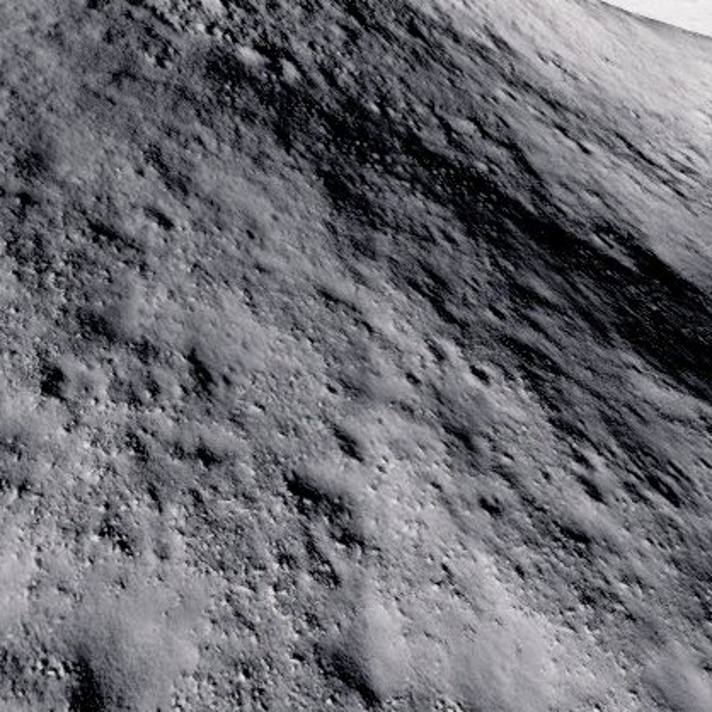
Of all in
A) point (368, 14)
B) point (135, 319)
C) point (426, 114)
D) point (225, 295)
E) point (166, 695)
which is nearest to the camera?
point (166, 695)

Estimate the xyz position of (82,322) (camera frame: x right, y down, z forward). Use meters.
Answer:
(-4.06, -0.54, 8.38)

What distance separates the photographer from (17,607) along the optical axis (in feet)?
19.5

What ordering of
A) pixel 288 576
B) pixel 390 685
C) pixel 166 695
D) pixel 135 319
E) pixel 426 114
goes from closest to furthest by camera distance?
pixel 166 695
pixel 390 685
pixel 288 576
pixel 135 319
pixel 426 114

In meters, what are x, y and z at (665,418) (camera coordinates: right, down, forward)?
(6.32, 1.23, 10.88)

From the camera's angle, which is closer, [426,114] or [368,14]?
[426,114]

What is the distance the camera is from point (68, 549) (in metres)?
6.41

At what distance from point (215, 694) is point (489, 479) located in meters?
4.69

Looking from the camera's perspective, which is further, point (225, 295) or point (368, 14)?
point (368, 14)

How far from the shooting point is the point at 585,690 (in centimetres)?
676

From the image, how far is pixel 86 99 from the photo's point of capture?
39.3 ft

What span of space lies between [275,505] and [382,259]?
6.34 metres

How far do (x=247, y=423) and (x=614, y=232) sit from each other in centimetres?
1501

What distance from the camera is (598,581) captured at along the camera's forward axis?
25.7 feet

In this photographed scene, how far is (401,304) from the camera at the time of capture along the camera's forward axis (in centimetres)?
1106

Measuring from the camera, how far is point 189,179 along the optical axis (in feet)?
37.7

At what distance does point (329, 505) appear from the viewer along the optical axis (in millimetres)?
7655

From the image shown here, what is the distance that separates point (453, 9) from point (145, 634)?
34.0m

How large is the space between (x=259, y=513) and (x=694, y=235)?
20125 mm

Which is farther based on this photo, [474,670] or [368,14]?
[368,14]

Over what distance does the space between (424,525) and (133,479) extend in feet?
12.7

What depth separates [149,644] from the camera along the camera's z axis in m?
6.03

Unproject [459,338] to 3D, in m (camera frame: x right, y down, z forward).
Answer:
(2.08, -0.40, 10.80)
